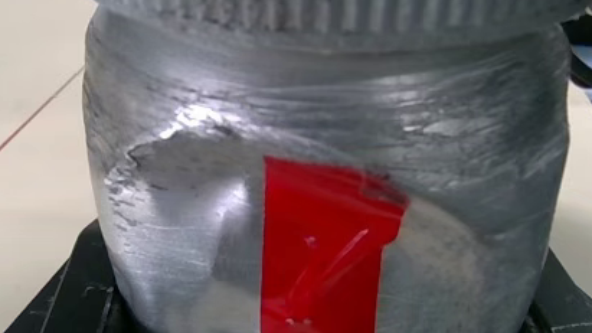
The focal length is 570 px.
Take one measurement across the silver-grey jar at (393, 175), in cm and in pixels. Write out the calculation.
Physical size: about 5.1 cm
Opposite edges: (91, 175), (561, 175)
Apparent size = 561 - 91 = 470 px
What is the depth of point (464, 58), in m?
0.05
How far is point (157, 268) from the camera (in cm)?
6.0
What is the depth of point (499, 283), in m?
0.06
